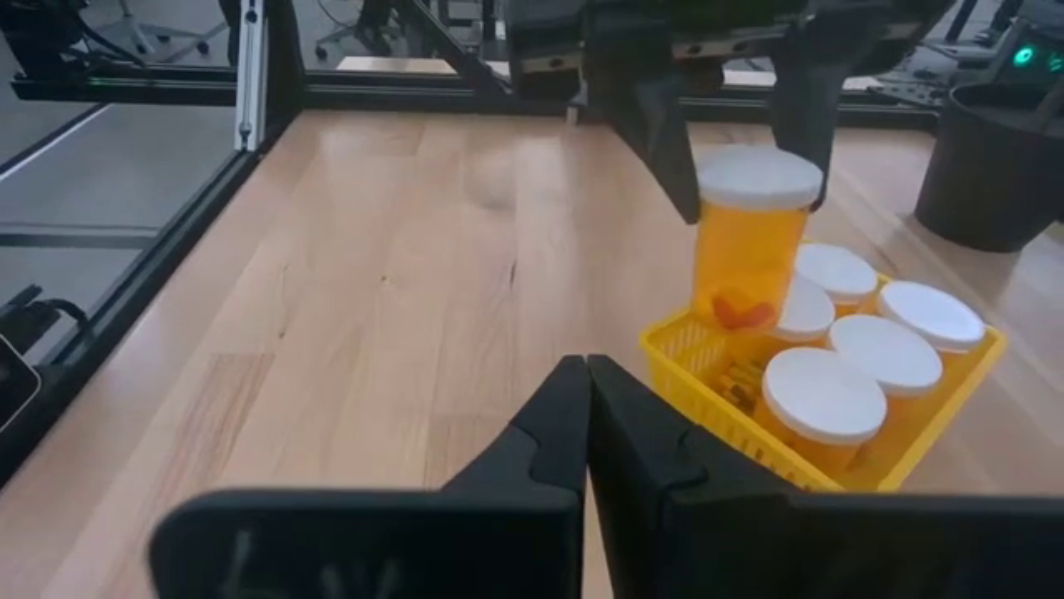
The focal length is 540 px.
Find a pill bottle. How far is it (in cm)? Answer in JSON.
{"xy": [758, 183], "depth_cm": 20.6}
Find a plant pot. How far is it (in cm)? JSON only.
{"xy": [991, 193], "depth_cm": 40.3}
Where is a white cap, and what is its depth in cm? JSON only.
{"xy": [825, 400], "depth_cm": 21.6}
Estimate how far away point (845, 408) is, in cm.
21.3
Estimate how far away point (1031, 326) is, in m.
0.363
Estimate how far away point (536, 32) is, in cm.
21.6
